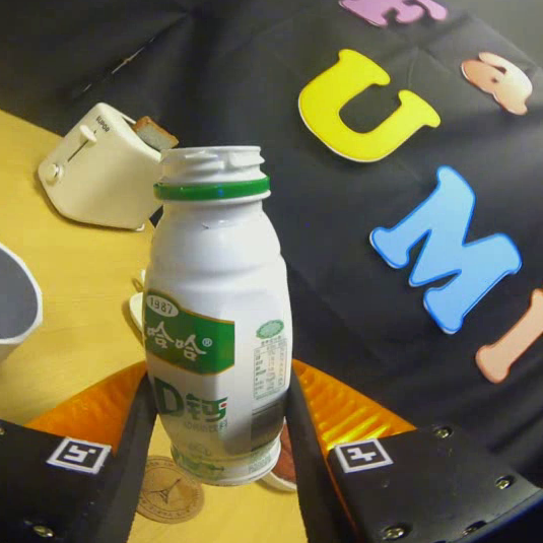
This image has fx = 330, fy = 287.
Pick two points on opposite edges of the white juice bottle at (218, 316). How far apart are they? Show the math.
True size ≈ 5.2 cm
Edges: (141, 316), (290, 316)
Size in the image = 290 − 141 = 149 px
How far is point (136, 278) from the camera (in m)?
0.58
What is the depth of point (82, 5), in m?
0.76
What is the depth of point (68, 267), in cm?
44.5
